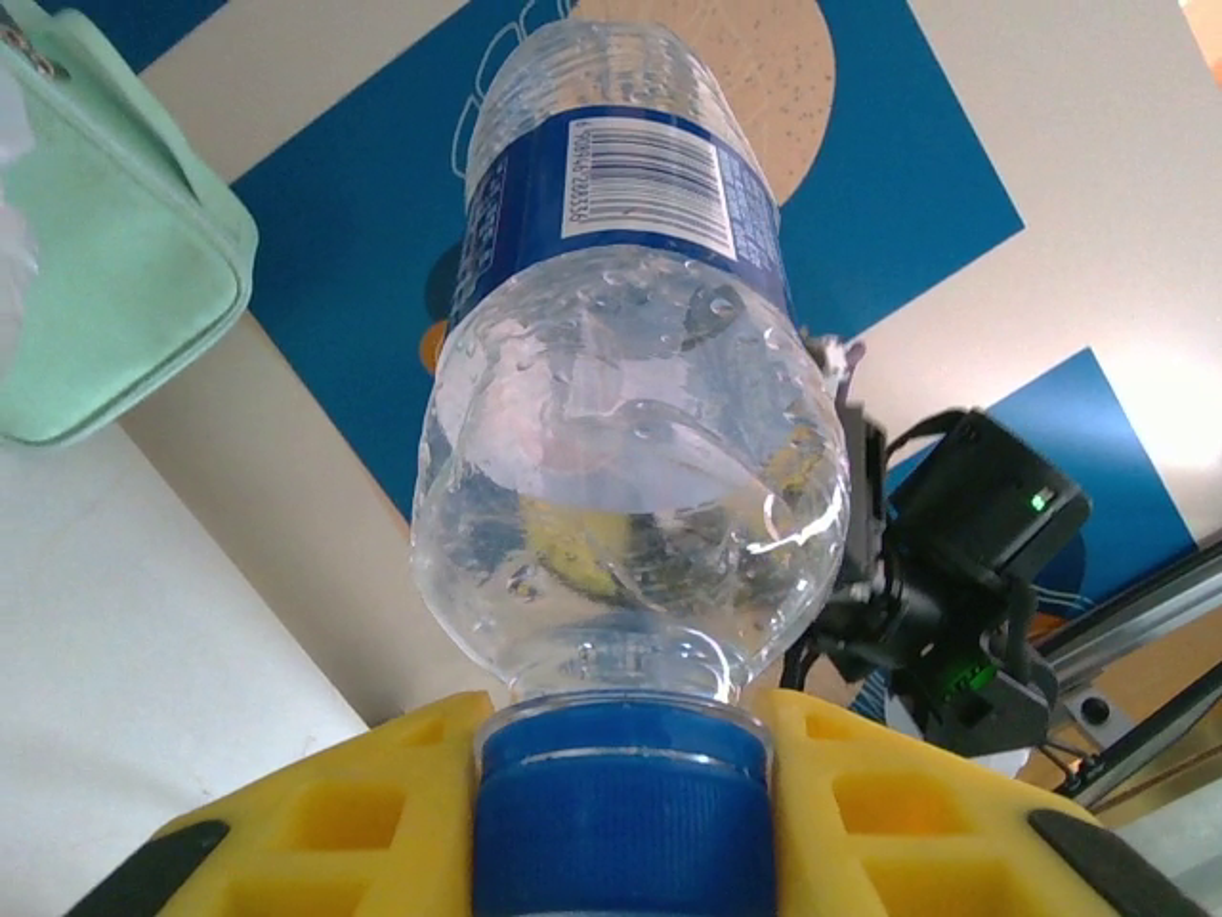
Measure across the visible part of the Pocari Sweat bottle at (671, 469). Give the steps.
True size ~ 5.3 cm
Edge pixels: (421, 469), (844, 469)
Size in pixels = 844 - 421 = 423 px
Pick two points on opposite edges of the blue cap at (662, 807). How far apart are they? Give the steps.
True size ~ 2.7 cm
Edge pixels: (476, 807), (768, 807)
Size in pixels = 768 - 476 = 292 px
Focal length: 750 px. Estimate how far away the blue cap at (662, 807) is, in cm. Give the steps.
Depth = focal length * true size / size in pixels = 750 * 2.7 / 292 = 6.9 cm
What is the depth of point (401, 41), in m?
0.62
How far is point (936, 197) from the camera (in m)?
0.64
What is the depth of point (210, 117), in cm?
63.8
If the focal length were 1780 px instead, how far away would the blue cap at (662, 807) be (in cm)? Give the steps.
Depth = focal length * true size / size in pixels = 1780 * 2.7 / 292 = 16.5 cm
